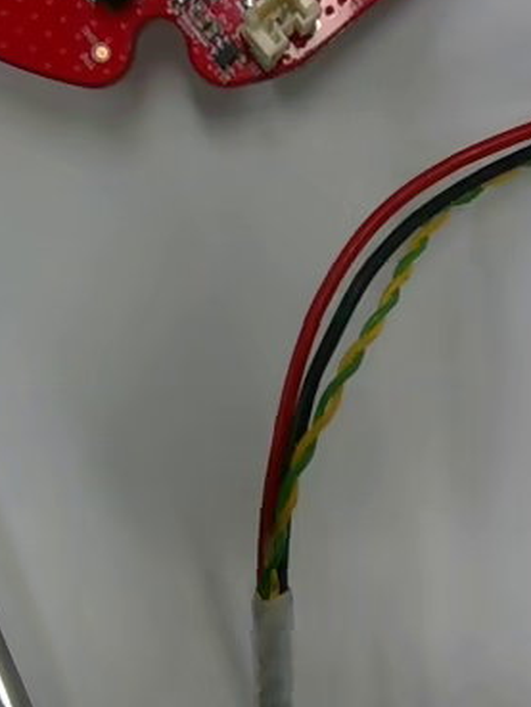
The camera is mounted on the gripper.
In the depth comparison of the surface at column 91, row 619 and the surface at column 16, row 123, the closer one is the surface at column 16, row 123.
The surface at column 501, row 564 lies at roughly 12.1 cm from the camera.
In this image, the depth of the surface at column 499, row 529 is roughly 11.9 cm.
